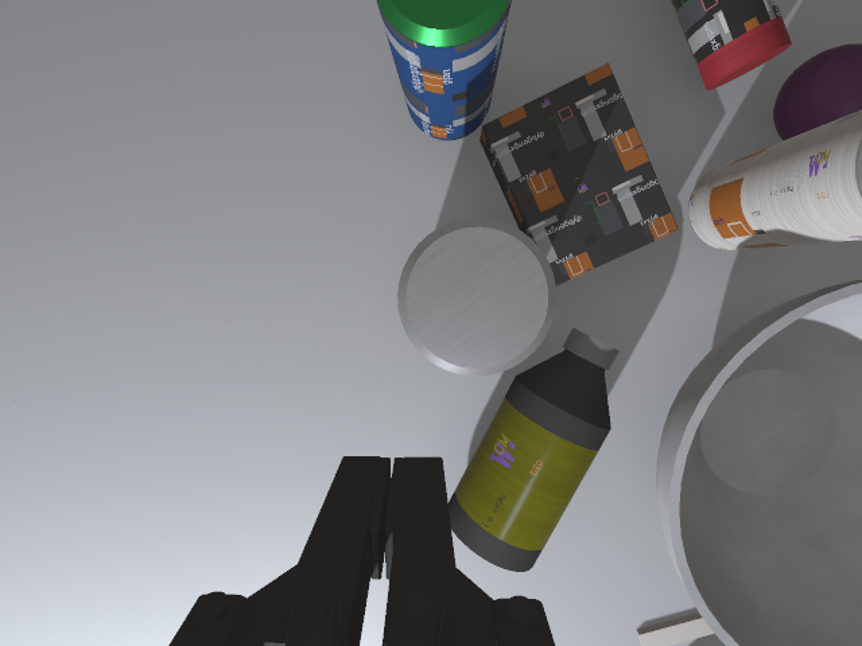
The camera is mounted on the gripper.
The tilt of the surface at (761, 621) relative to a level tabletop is 66 deg.
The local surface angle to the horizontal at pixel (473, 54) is 90 deg.
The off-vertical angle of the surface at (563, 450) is 83 deg.
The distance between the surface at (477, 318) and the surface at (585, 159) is 0.137 m.
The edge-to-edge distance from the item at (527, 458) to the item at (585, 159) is 0.027 m.
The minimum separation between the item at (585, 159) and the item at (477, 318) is 0.013 m.
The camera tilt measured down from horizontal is 83 deg.
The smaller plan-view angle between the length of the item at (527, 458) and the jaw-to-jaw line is 64 deg.
